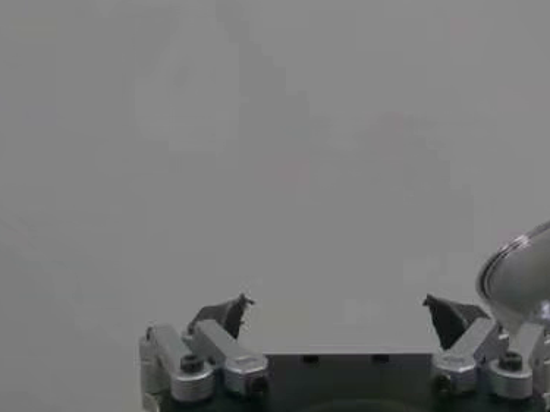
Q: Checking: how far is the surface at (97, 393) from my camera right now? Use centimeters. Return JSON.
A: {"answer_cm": 66.5}
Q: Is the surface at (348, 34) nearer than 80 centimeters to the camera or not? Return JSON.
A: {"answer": true}
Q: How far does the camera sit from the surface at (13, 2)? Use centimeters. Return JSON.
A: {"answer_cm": 63.6}
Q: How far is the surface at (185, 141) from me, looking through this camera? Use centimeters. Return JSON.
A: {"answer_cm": 64.0}
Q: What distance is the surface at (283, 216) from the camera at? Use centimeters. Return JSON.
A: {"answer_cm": 64.4}
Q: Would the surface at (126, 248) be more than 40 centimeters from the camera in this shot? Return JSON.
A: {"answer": true}
